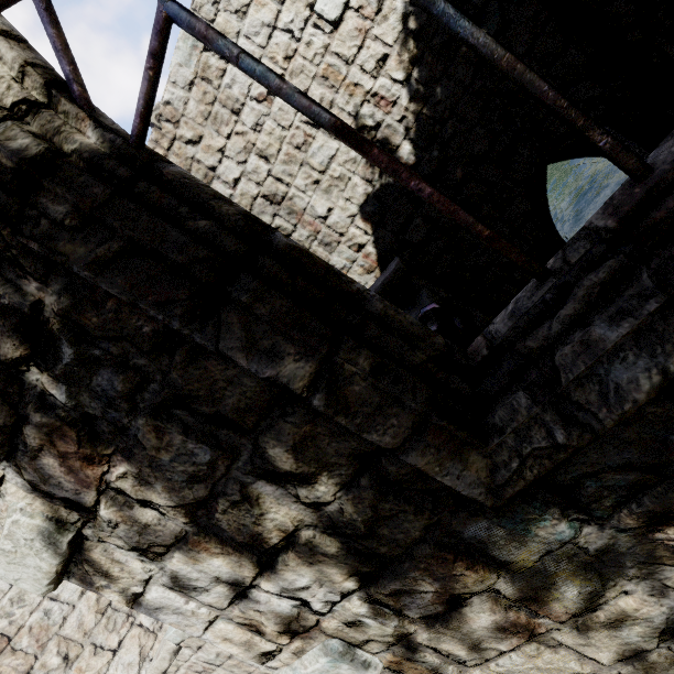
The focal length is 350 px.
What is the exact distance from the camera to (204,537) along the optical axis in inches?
63.7

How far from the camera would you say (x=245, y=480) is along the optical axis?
142 centimetres

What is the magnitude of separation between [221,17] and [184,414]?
21.2 ft

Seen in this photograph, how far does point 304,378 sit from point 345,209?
18.5ft

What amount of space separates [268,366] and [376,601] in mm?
1378

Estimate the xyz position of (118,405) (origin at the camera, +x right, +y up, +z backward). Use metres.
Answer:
(-0.82, -0.26, -1.32)

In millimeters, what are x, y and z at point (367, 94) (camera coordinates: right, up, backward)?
(465, 3762, -5424)

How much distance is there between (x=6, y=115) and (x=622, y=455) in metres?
2.12

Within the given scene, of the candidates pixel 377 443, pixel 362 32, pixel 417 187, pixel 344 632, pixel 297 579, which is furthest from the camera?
pixel 362 32

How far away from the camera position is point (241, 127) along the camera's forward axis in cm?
580

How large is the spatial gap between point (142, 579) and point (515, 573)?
5.93 ft

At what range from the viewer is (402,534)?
4.80ft

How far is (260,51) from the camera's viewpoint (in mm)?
5321

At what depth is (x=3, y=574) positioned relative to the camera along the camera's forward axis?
5.98 ft

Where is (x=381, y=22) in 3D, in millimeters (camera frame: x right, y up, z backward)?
(638, 4522, -5027)

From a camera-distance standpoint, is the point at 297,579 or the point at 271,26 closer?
the point at 297,579

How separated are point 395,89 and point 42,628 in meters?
9.77

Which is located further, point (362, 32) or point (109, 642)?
point (109, 642)

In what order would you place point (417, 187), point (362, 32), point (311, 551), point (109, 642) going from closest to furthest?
point (417, 187) → point (311, 551) → point (362, 32) → point (109, 642)

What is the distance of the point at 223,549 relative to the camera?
1641 mm

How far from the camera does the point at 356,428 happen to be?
3.77 feet

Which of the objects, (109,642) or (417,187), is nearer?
(417,187)

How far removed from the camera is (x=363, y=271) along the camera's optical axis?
6.66 m
